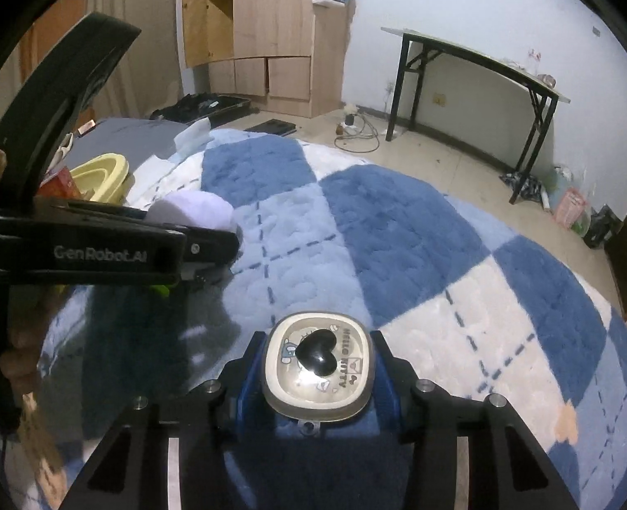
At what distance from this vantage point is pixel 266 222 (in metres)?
0.190

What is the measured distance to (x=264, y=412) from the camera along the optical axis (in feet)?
0.345

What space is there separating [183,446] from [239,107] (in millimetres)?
2005

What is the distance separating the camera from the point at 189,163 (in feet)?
0.871

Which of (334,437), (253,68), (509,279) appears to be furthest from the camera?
(253,68)

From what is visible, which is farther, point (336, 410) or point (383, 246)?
point (383, 246)

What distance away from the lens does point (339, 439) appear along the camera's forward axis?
97mm

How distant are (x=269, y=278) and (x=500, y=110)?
1900 millimetres

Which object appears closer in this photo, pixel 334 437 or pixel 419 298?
pixel 334 437

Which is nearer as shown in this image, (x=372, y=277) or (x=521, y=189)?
(x=372, y=277)

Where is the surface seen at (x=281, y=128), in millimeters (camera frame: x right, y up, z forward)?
(-194, 770, 1431)

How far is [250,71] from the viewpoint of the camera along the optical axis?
1.558 meters

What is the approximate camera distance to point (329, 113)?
1.754 m

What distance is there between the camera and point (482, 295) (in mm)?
148

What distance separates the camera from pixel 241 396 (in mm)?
72

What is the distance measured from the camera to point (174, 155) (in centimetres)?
28.3

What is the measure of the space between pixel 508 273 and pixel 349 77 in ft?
6.735

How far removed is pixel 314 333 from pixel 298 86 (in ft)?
6.078

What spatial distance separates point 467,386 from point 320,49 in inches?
74.16

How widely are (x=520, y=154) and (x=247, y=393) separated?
6.603ft

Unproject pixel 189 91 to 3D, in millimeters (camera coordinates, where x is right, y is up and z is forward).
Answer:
(-1145, 1529, 1838)

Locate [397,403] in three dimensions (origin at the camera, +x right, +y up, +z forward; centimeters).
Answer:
(2.7, -4.6, 6.9)

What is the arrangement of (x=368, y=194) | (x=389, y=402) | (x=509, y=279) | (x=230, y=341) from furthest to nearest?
(x=368, y=194) → (x=509, y=279) → (x=230, y=341) → (x=389, y=402)
